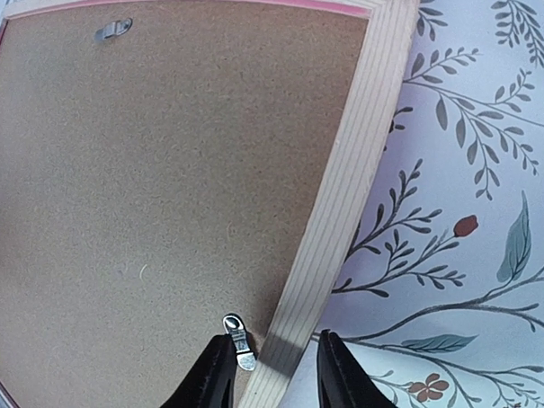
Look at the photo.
Query: For this frame, decide whether the end effector is aligned with the small metal clip at (234, 324) to within 1.4 inches.
Result: Yes.
